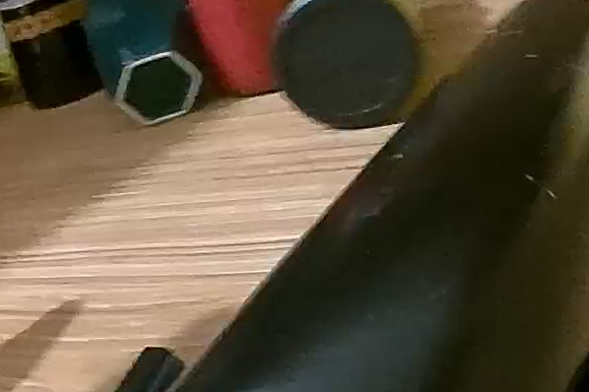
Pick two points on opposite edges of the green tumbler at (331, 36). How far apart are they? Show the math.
Physical size ≈ 6.2 cm
Edges: (274, 42), (418, 28)
Size in pixels = √((418 - 274)² + (42 - 28)²) = 145 px
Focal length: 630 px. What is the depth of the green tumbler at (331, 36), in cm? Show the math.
Distance from the camera = focal length · physical size / size in pixels = 630 · 6.2 / 145 = 26.9 cm
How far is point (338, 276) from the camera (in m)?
0.101
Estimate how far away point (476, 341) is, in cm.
9.1
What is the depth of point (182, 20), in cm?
31.9
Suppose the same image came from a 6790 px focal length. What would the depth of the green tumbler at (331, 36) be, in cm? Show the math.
Distance from the camera = focal length · physical size / size in pixels = 6790 · 6.2 / 145 = 290.3 cm
